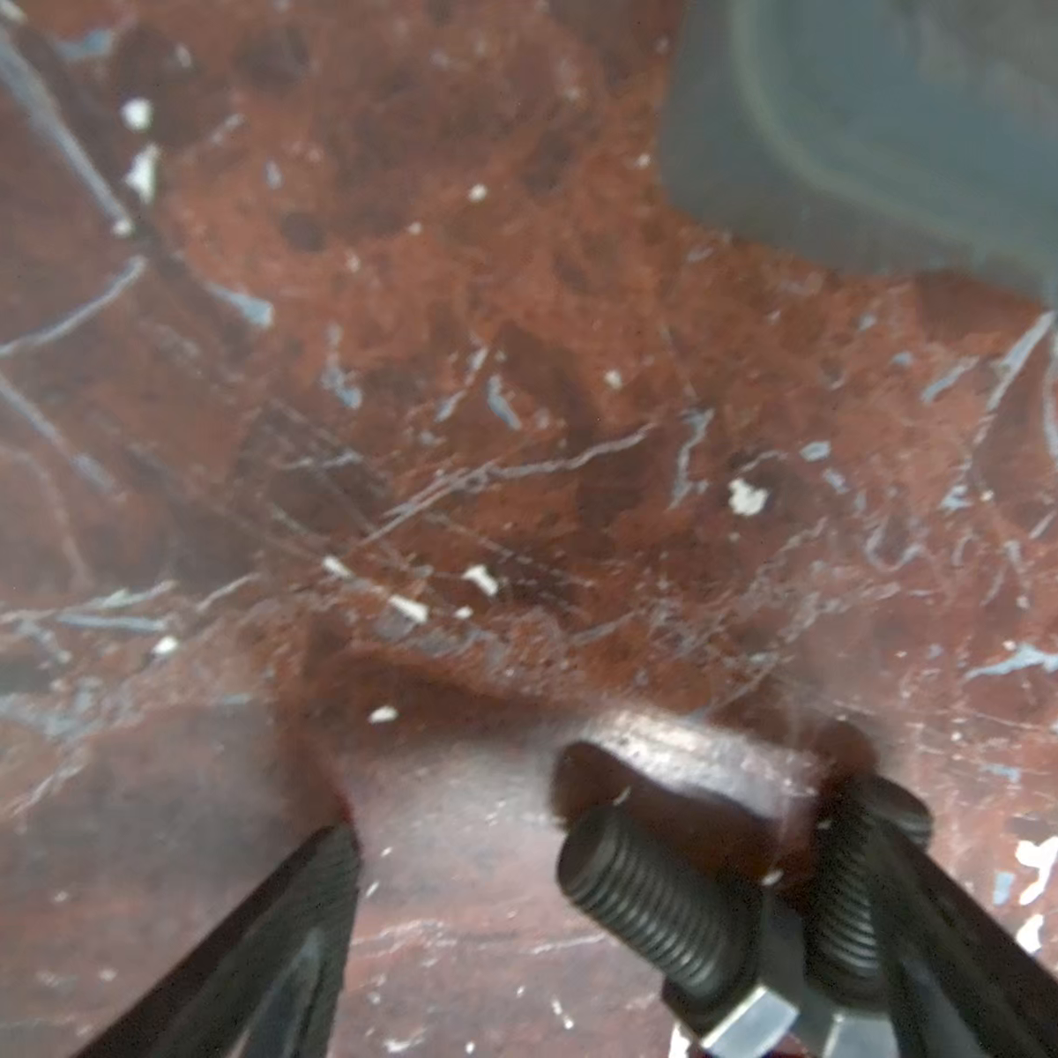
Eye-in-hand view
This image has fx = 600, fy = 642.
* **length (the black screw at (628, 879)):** 0.034 meters
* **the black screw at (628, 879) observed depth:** 0.091 meters
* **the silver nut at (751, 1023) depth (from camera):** 0.092 meters
